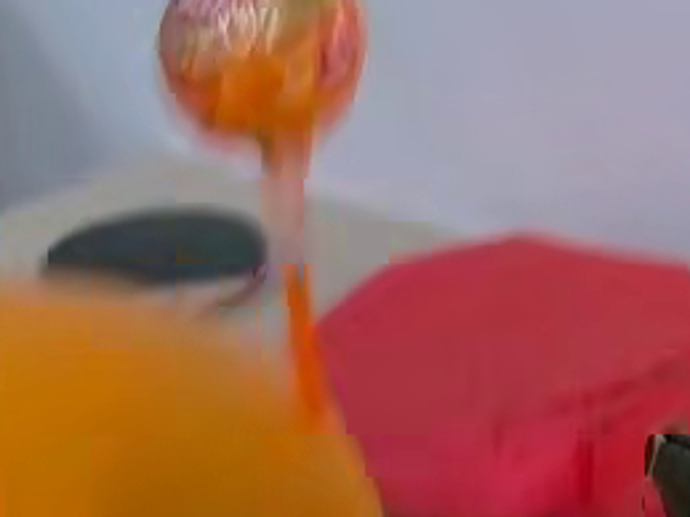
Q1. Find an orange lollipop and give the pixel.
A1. (257, 35)

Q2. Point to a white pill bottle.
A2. I can't see the white pill bottle here.

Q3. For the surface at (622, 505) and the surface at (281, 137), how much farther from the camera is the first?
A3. 285 millimeters

